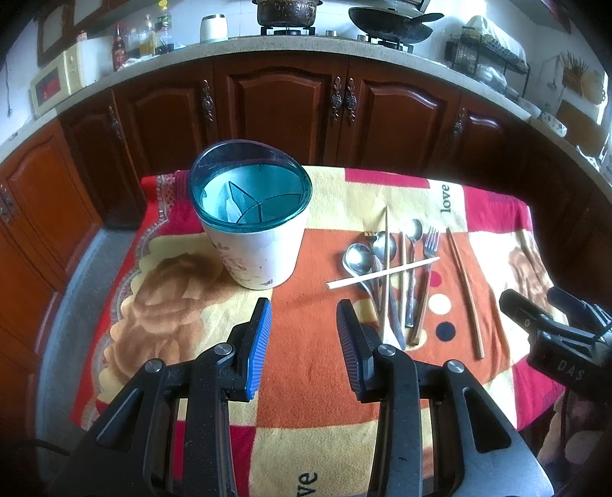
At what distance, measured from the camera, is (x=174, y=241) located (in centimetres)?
33.0

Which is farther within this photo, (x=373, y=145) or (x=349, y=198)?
(x=373, y=145)

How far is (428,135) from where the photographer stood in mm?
664

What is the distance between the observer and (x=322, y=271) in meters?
0.306

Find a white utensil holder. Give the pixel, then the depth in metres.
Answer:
[254, 244], 0.205 metres

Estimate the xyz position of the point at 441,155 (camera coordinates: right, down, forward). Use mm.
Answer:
(516, -352, 716)

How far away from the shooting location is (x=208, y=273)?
0.296m

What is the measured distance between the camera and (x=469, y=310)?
10.51 inches

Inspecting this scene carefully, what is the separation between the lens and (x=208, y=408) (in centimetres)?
5.1

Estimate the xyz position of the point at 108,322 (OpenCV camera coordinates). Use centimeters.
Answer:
(-26.6, 9.9, 23.1)

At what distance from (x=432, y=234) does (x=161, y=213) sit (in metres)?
0.480

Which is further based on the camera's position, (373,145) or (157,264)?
(373,145)

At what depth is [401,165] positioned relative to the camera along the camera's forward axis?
0.768m

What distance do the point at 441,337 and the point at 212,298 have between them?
11.39 inches

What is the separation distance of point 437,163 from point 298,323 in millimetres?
817

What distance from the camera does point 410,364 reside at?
0.068 m

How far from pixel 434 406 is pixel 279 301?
0.745 ft

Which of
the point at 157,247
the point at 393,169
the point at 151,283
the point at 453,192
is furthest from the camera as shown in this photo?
the point at 393,169
